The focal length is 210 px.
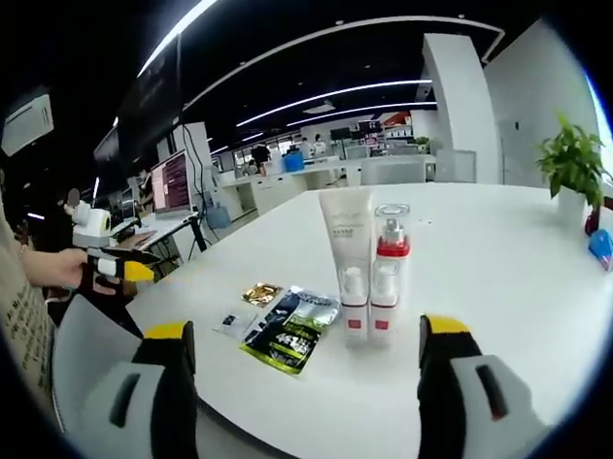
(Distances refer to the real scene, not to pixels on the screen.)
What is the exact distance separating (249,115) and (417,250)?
18.110ft

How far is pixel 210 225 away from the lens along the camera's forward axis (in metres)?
3.528

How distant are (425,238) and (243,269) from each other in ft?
1.523

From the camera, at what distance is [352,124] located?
4959 mm

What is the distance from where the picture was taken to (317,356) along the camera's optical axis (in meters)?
0.229

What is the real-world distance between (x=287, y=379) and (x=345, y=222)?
20.6 cm

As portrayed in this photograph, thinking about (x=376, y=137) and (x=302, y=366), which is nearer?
(x=302, y=366)

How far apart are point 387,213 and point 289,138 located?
18.723ft

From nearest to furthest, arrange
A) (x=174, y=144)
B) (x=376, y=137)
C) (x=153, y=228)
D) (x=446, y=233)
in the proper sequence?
(x=446, y=233)
(x=153, y=228)
(x=174, y=144)
(x=376, y=137)

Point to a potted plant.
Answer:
(572, 168)

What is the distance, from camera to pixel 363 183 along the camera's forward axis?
129.4cm

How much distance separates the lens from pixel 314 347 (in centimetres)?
24.3

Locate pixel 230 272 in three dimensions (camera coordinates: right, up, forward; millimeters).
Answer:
(-195, -110, 493)

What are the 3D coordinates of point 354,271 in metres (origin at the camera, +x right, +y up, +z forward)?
(0.047, -0.042, 0.197)

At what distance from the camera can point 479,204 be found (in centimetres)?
55.4

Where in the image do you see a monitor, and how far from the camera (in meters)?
[172, 182], 0.656 meters

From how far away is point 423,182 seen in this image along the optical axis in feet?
3.436

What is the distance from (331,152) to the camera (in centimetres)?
511.1

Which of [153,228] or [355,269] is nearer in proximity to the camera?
[355,269]
